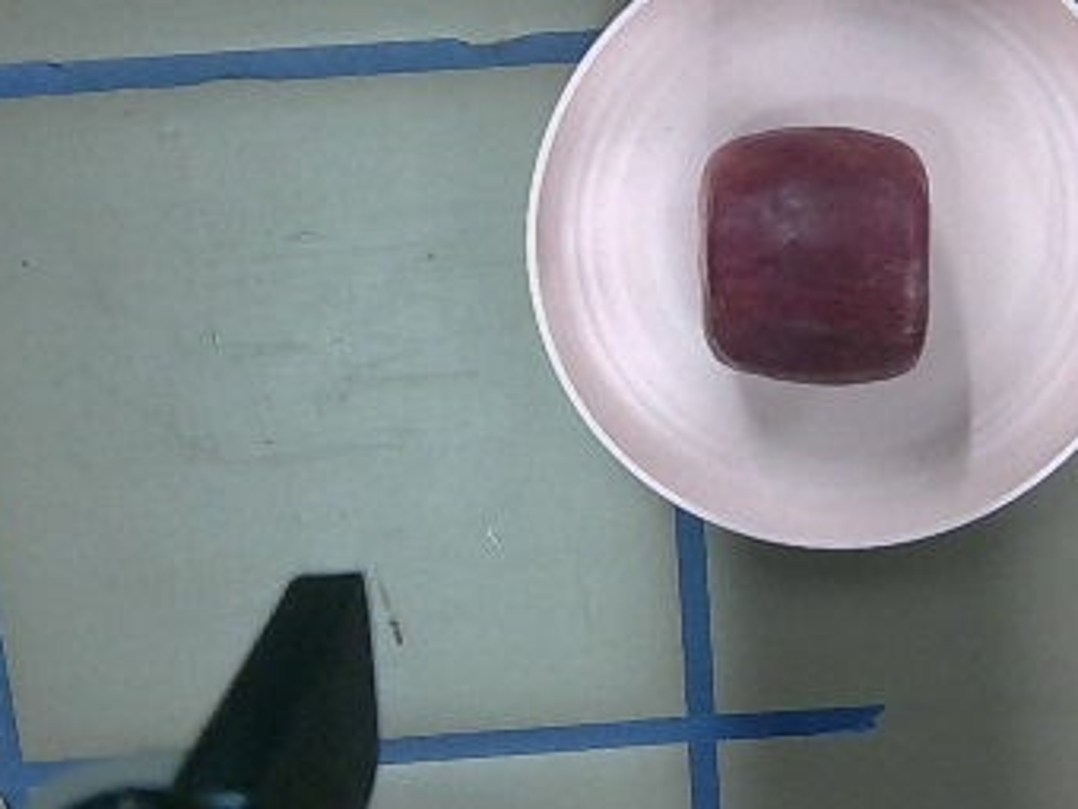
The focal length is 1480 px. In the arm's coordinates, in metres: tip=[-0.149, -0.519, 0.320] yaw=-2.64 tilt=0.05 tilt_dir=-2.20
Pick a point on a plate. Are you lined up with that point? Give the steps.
Plate: pixel (623, 366)
Where the gripper would land: (726, 225)
Error right in the image: about -0.032 m
Error up in the image: about -0.056 m
Image right, in the arm's axes = (cos(yaw), sin(yaw)) = (cos(-2.64), sin(-2.64)) = (-0.877, -0.481)
Image up, in the arm's axes = (-sin(yaw), cos(yaw)) = (0.481, -0.877)
Move = error right * image right + error up * image up = -0.032 * (-0.877, -0.481) + (-0.056) * (0.481, -0.877) = (0.001, 0.065) m
New position = tip + move = (-0.149, -0.519) + (0.001, 0.065) = (-0.148, -0.454) m
Distance to move = sqrt(0.001^2 + 0.065^2) = 0.065 m
Lined up (within 0.02 m)? 0.065 >= 0.02, so no
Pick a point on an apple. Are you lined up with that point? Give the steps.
Apple: pixel (816, 252)
Where the gripper would land: (726, 225)
Error right in the image: about 0.023 m
Error up in the image: about -0.007 m
Image right, in the arm's axes = (cos(yaw), sin(yaw)) = (cos(-2.64), sin(-2.64)) = (-0.877, -0.481)
Image up, in the arm's axes = (-sin(yaw), cos(yaw)) = (0.481, -0.877)
Move = error right * image right + error up * image up = 0.023 * (-0.877, -0.481) + (-0.007) * (0.481, -0.877) = (-0.024, -0.005) m
New position = tip + move = (-0.149, -0.519) + (-0.024, -0.005) = (-0.173, -0.524) m
Distance to move = sqrt((-0.024)^2 + (-0.005)^2) = 0.025 m
Lined up (within 0.02 m)? 0.025 >= 0.02, so no
